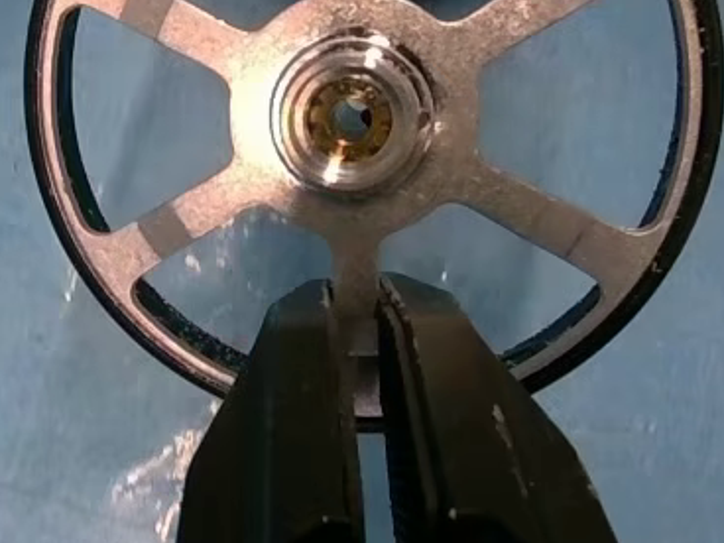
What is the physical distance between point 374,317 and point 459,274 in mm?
62

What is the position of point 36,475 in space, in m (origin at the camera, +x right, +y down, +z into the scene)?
(-0.062, 0.039, 0.146)

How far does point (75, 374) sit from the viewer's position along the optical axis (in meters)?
0.147

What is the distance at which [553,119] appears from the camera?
0.158 m

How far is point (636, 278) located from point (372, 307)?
1.22 inches

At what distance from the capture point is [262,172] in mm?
94

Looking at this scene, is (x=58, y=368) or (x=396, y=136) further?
(x=58, y=368)

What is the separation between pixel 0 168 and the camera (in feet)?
0.478

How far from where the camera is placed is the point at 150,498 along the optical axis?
0.488ft

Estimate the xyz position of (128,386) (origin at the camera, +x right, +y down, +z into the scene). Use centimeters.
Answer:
(-4.5, 2.2, 14.8)

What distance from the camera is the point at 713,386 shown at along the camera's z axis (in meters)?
0.161

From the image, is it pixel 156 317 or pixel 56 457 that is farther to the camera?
pixel 56 457

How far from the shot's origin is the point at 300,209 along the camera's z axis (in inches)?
3.77

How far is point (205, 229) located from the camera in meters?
0.096

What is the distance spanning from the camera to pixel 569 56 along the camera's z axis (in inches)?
6.22

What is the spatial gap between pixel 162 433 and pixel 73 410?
0.018 m

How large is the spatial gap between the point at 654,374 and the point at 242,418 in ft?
0.362

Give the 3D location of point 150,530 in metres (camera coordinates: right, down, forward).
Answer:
(-0.041, 0.050, 0.149)

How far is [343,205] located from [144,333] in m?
0.030

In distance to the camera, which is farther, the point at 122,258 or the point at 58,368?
the point at 58,368

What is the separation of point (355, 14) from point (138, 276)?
1.66 inches
